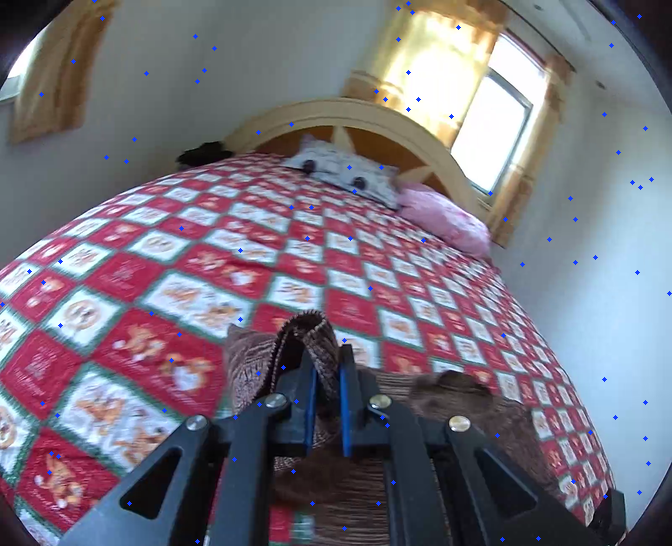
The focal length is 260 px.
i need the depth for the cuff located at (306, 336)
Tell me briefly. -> Approximately 118 mm.
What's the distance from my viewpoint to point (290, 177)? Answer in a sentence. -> It's about 1076 mm away.
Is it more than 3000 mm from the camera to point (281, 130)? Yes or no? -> no
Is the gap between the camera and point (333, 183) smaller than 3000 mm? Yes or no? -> yes
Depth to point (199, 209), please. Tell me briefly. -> Around 530 mm.
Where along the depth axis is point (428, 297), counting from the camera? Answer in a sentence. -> Point (428, 297) sits about 623 mm away.
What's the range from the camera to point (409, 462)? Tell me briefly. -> Maybe 49 mm.
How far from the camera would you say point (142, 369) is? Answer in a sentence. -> The depth is 208 mm.
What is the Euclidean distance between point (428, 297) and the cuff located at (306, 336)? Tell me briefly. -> Estimated: 571 mm.
